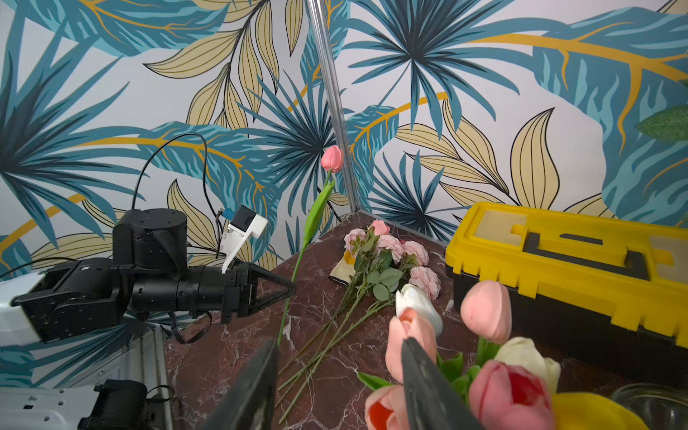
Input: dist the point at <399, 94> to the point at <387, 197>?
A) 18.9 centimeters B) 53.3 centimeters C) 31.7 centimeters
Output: C) 31.7 centimeters
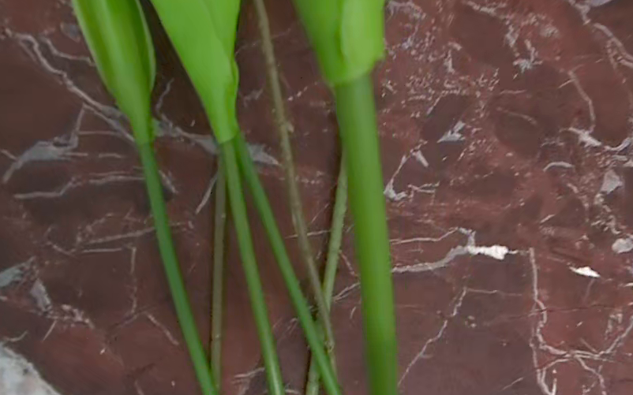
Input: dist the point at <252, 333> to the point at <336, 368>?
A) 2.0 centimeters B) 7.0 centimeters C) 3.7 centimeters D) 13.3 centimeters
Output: C) 3.7 centimeters
